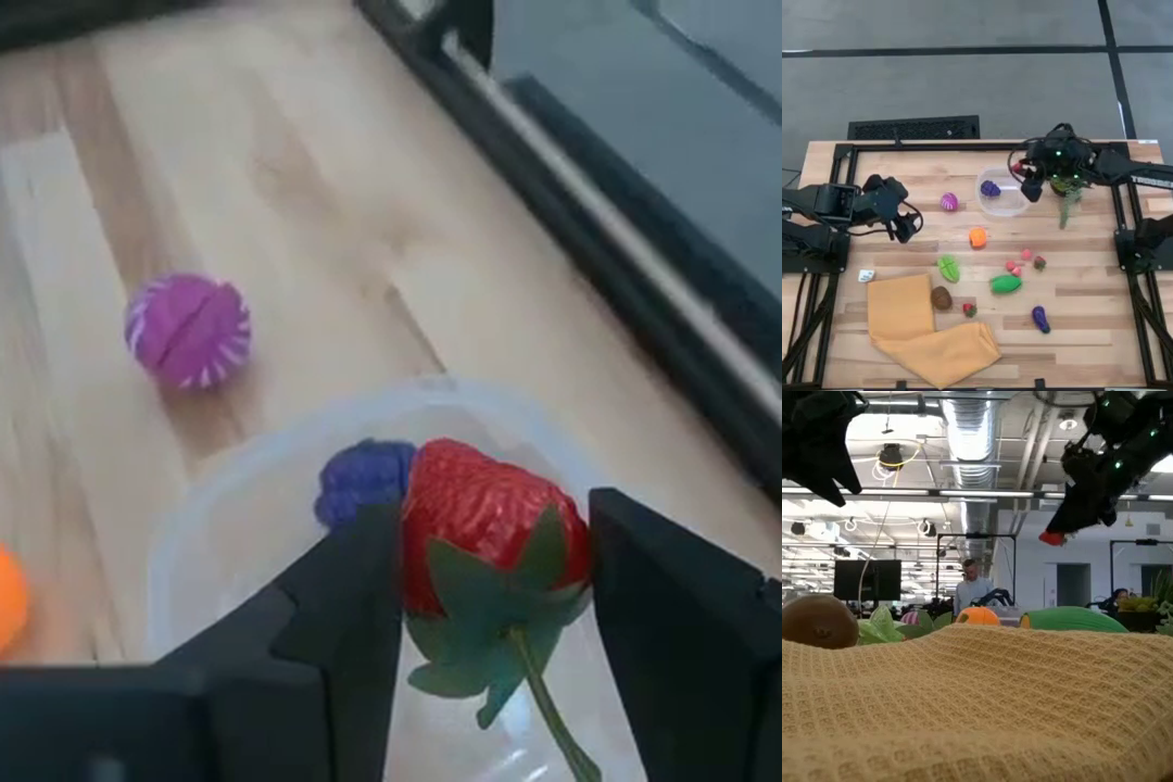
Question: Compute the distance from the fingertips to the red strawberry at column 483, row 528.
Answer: The gap is 0.4 inches.

